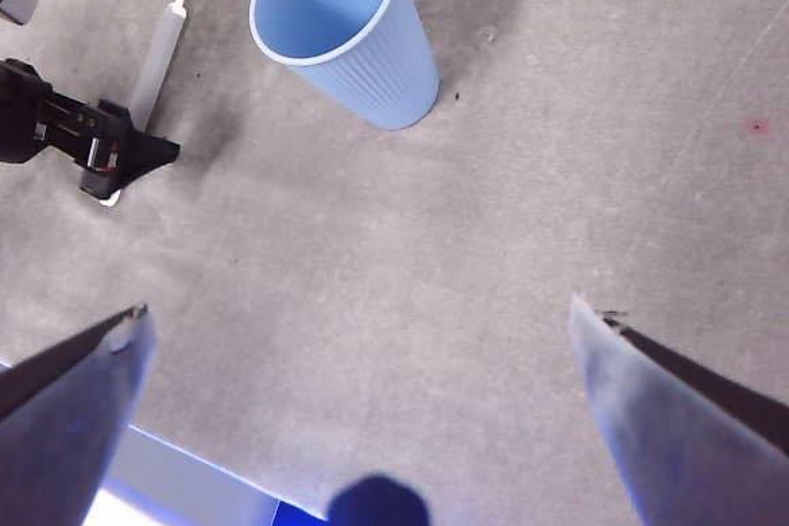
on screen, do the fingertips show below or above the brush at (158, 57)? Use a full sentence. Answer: The fingertips appear below the brush at (158, 57) in the frame.
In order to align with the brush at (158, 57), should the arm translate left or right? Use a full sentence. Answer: Relative to the end effector, the brush at (158, 57) falls on the left.
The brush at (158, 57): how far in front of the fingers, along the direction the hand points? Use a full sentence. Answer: Along where the gripper points, the separation between its tips and the brush at (158, 57) is 15.2 inches.
